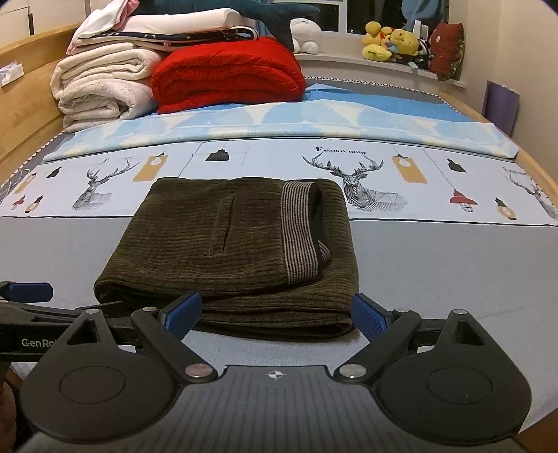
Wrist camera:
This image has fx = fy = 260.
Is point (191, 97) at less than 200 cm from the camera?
Yep.

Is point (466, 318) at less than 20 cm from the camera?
Yep.

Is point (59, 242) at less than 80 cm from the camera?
Yep.

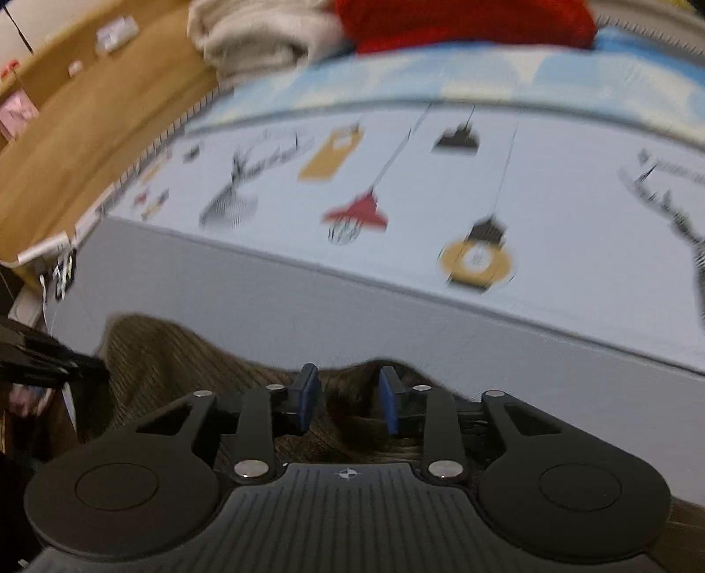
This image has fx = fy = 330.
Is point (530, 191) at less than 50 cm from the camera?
Yep.

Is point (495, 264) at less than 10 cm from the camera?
Nope.

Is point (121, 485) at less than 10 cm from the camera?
Yep.

